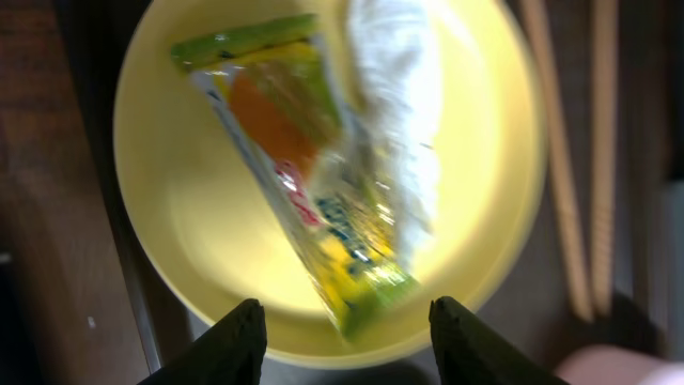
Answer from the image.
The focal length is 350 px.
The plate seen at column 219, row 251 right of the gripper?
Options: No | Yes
No

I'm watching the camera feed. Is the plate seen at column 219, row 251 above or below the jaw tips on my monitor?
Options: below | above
above

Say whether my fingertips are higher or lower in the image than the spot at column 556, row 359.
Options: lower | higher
higher

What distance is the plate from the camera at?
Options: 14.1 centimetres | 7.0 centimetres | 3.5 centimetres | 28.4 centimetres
14.1 centimetres

